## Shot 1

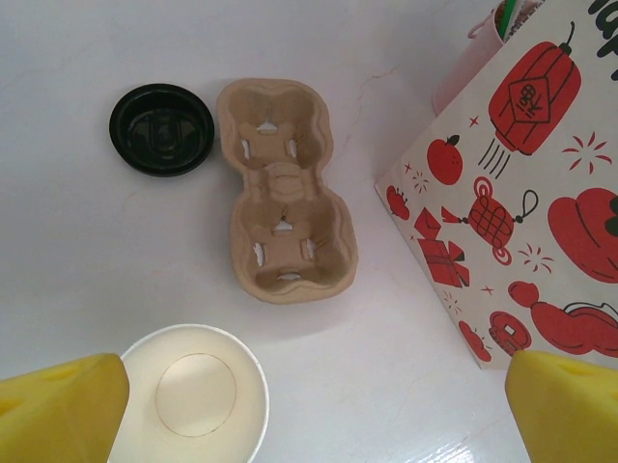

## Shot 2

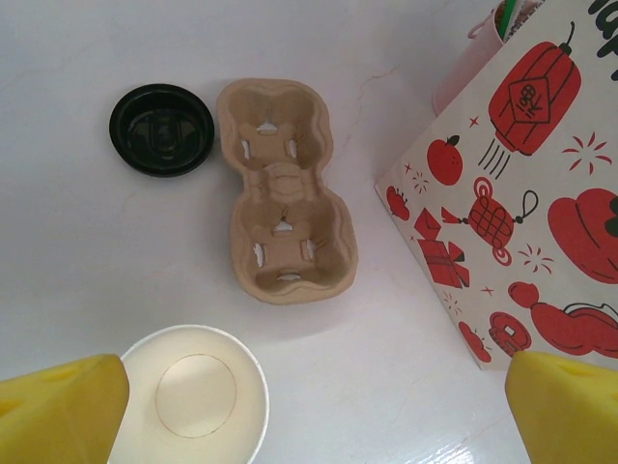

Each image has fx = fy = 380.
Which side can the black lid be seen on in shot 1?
left
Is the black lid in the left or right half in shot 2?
left
